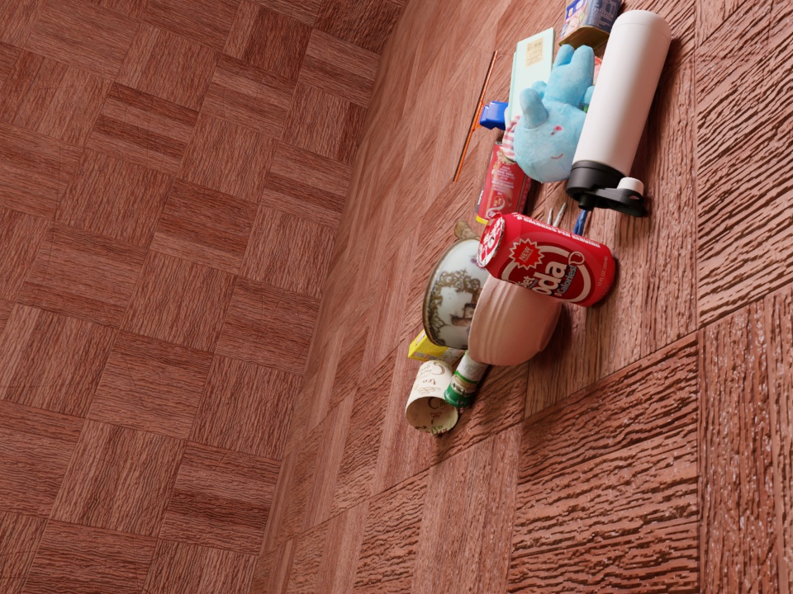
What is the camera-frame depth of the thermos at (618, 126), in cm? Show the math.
Opposite edges: (632, 10), (604, 208)
Real size across the line of sight ~ 22.3 cm
Size in the image = sqrt((632 - 604)**2 + (208 - 10)**2) = 200 px
Focal length ~ 760 px
Distance = focal length * real size / size in the image = 760 * 22.3 / 200 = 84.7 cm
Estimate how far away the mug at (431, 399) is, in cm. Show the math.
Opposite edges: (432, 360), (433, 435)
Real size across the line of sight ~ 12.0 cm
Size in the image = sqrt((433 - 432)**2 + (435 - 360)**2) = 75 px
Distance = focal length * real size / size in the image = 760 * 12.0 / 75 = 121.6 cm
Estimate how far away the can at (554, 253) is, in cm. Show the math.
Opposite edges: (481, 236), (613, 284)
Real size across the line of sight ~ 15.5 cm
Size in the image = sqrt((613 - 481)**2 + (284 - 236)**2) = 140 px
Distance = focal length * real size / size in the image = 760 * 15.5 / 140 = 84.1 cm
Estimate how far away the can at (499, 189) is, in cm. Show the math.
Opposite edges: (499, 144), (478, 222)
Real size across the line of sight ~ 12.2 cm
Size in the image = sqrt((499 - 478)**2 + (222 - 144)**2) = 81 px
Distance = focal length * real size / size in the image = 760 * 12.2 / 81 = 114.5 cm
